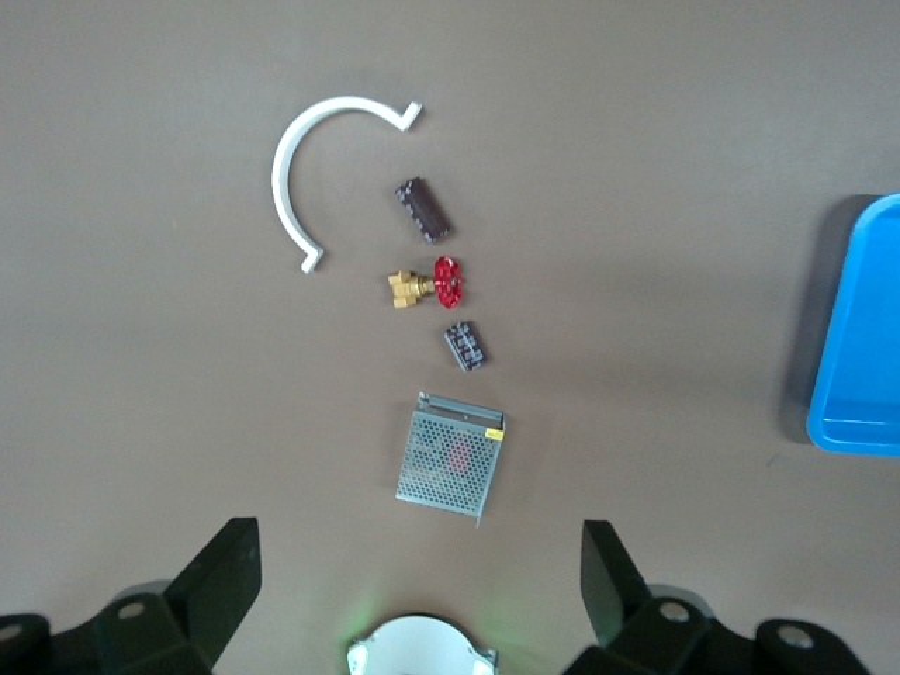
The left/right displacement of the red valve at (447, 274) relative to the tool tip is 3mm to the right.
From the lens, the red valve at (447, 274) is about 534mm away.
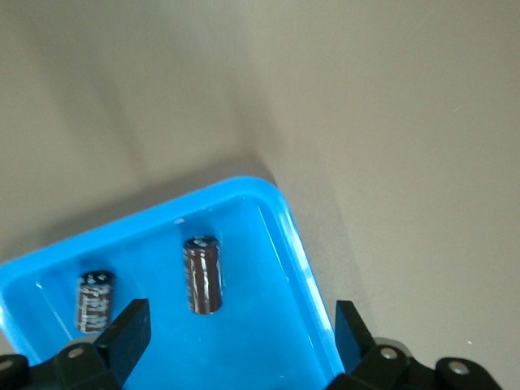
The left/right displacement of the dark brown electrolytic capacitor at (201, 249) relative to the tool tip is 37mm to the left.
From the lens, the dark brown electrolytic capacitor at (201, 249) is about 244mm away.
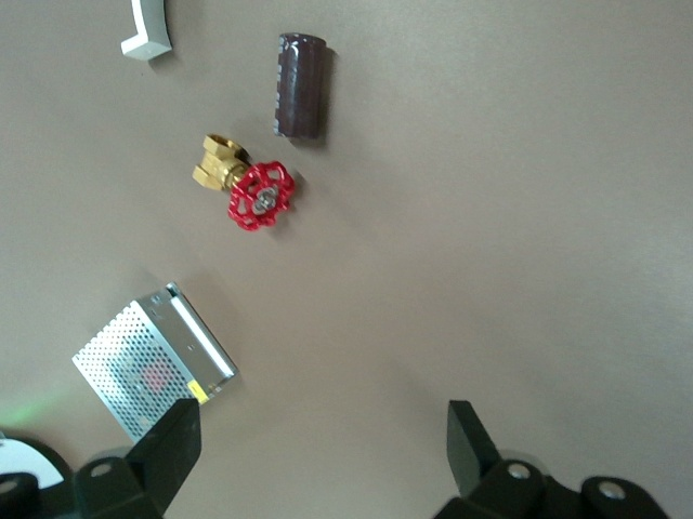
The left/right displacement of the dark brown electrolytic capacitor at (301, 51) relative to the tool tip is 19mm to the left.
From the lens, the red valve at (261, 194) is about 275mm away.
